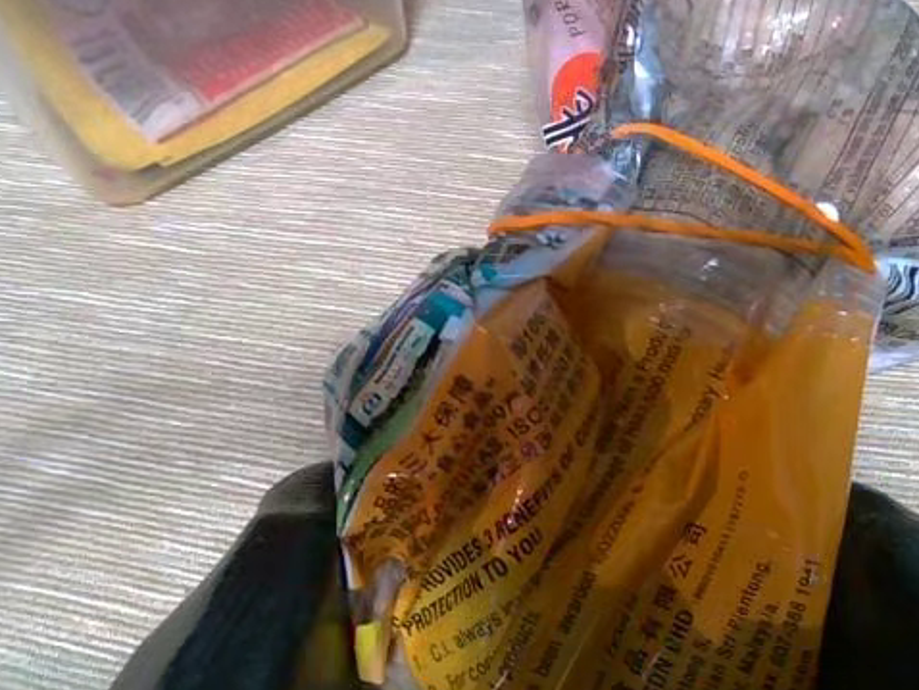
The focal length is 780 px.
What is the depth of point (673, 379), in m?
0.089
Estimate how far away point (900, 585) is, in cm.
7.1
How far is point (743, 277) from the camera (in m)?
0.095
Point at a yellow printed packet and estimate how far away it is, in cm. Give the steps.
Position in the image: (593, 425)
Edge pixels: (340, 471), (843, 519)
Span in pixels = √((843 - 340)² + (519 - 471)²) = 505 px
Actual span ≈ 5.1 cm
Distance from the camera = focal length × actual span / span in pixels = 780 × 5.1 / 505 = 7.9 cm
